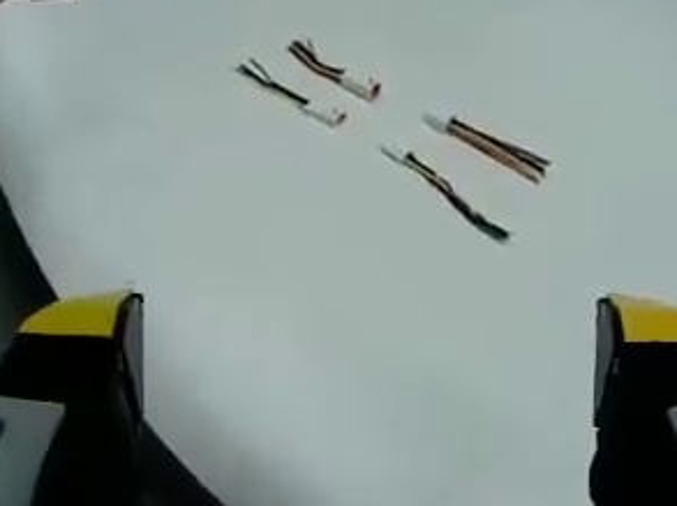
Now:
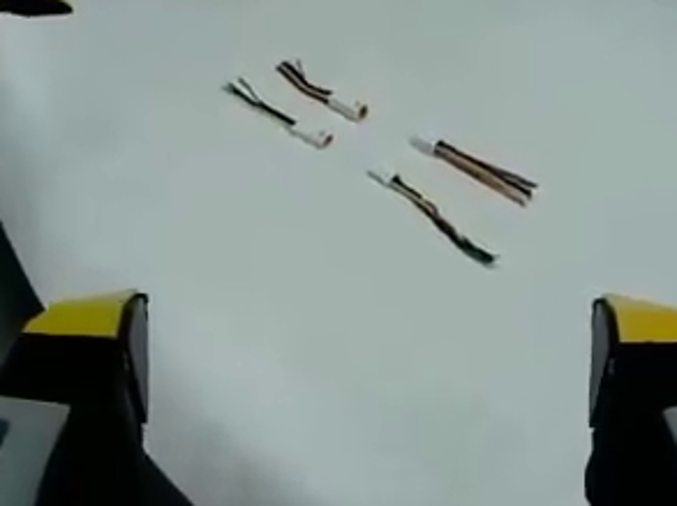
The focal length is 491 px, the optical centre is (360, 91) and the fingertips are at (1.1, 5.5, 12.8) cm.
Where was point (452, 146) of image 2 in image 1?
[464, 124]
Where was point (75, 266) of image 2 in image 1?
[79, 250]
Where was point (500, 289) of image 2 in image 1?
[513, 267]
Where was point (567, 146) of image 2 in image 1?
[577, 126]
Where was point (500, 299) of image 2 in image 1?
[512, 277]
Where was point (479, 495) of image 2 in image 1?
[489, 477]
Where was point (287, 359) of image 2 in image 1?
[294, 338]
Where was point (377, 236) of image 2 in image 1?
[388, 214]
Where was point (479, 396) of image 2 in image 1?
[492, 374]
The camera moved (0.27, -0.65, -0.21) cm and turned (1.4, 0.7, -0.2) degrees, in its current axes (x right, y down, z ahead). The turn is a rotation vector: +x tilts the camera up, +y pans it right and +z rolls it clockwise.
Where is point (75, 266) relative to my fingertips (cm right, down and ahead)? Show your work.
In image 1: (79, 250)
Lens distortion: too large to triangulate
Depth by eye ≈ 22.9 cm
Right of the camera ≈ -16.0 cm
Down from the camera ≈ 9.9 cm
Offset = (right, down, depth) - fingertips = (-16.0, 9.9, 22.9) - (1.1, 5.5, 12.8) = (-17.1, 4.4, 10.1) cm
Is that point where the fingertips would close? no
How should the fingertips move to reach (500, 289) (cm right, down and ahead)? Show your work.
In image 1: (513, 267)
Lens distortion: too large to triangulate
Depth by eye ≈ 22.3 cm
Right of the camera ≈ 7.0 cm
Down from the camera ≈ 9.9 cm
Offset = (right, down, depth) - fingertips = (7.0, 9.9, 22.3) - (1.1, 5.5, 12.8) = (5.9, 4.4, 9.5) cm
Is that point where the fingertips would close? no
